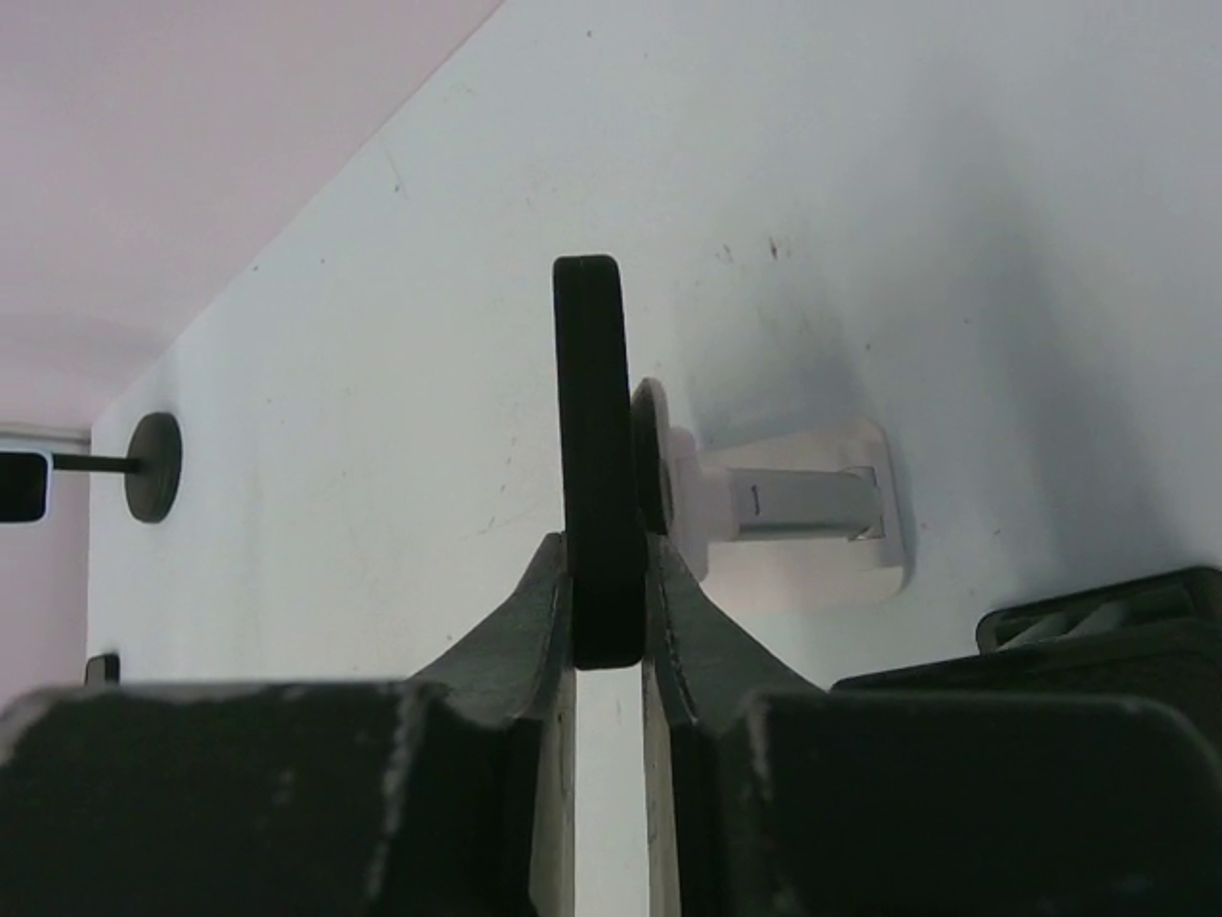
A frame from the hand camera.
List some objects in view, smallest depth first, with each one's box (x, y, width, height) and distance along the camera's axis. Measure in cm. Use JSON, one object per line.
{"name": "white plastic holder", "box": [649, 380, 258, 233], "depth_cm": 23.2}
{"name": "black round-base stand", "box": [124, 413, 59, 110], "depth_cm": 72.0}

